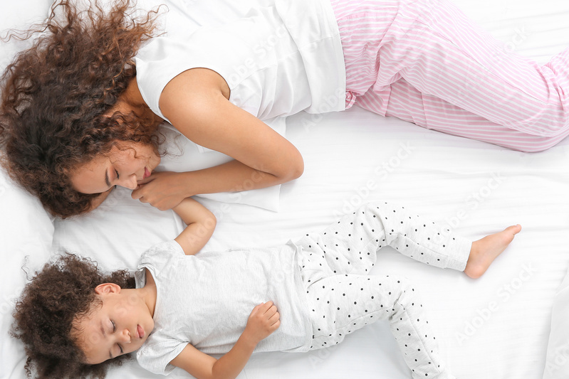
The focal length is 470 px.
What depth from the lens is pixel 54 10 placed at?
1313mm

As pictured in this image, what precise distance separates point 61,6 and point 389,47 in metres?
0.90

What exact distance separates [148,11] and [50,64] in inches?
14.1

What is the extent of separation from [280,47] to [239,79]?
15 cm

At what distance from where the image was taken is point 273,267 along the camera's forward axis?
1.25m

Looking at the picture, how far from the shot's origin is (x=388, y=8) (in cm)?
122

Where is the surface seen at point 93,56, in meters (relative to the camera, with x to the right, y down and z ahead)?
(-0.49, -0.34, 1.22)

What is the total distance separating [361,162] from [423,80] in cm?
29

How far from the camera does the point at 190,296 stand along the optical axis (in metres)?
1.24

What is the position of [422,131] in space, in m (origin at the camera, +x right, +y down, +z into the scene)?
(0.41, -0.17, 1.41)

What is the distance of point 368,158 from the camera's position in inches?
55.1

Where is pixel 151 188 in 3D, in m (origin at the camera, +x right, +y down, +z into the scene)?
(-0.38, 0.00, 1.35)

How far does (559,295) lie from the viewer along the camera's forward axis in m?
1.15

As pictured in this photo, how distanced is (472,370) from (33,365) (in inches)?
44.1

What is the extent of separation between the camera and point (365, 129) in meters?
1.43

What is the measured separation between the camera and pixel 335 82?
1.32 metres

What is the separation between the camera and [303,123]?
1455 millimetres

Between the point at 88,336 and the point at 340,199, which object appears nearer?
the point at 88,336

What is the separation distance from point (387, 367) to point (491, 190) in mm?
575
